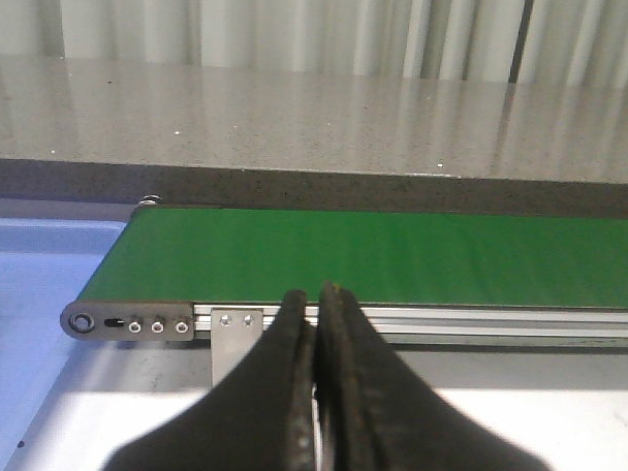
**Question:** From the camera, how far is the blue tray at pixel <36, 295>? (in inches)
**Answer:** The blue tray at pixel <36, 295> sits about 17.6 in away.

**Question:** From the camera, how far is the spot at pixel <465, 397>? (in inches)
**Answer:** The spot at pixel <465, 397> sits about 14.4 in away.

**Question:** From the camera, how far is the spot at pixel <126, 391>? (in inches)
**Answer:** The spot at pixel <126, 391> sits about 14.0 in away.

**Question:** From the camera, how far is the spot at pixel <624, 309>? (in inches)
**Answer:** The spot at pixel <624, 309> sits about 13.7 in away.

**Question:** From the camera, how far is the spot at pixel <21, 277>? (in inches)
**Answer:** The spot at pixel <21, 277> sits about 18.6 in away.

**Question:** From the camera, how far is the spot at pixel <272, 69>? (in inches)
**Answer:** The spot at pixel <272, 69> sits about 42.6 in away.

